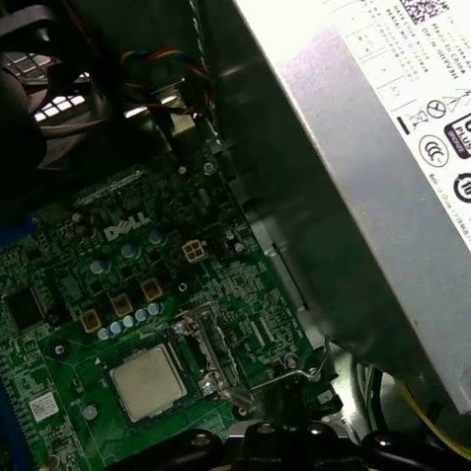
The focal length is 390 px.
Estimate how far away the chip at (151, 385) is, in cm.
20.7
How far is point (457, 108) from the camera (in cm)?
8.9
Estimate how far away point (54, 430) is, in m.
0.209
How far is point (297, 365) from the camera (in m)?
0.218
